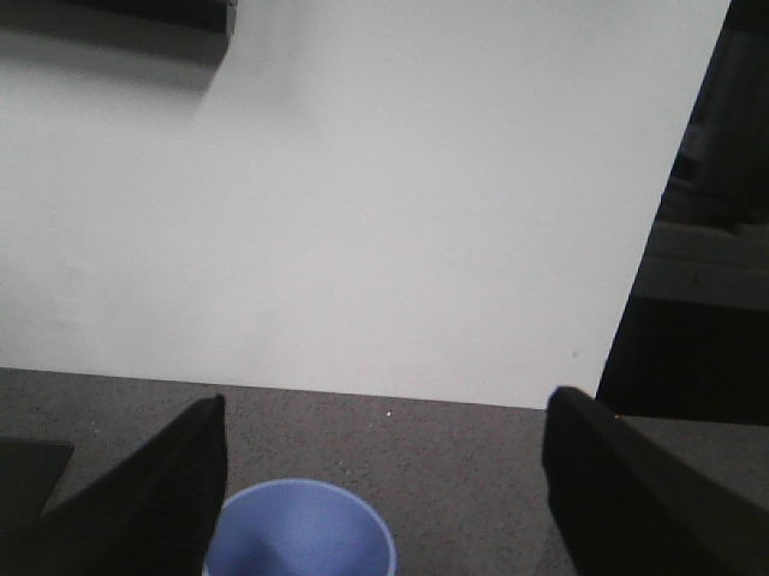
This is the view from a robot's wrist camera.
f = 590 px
Along where the gripper points, the separation between its tips and the blue cup located at column 294, row 527 is 0.130 m.
The up/down offset of the blue cup located at column 294, row 527 from the tool axis, in the gripper frame, is 0.147 m down.
Lining my fingers up with the blue cup located at column 294, row 527 takes a sideways move of 0.045 m to the left.
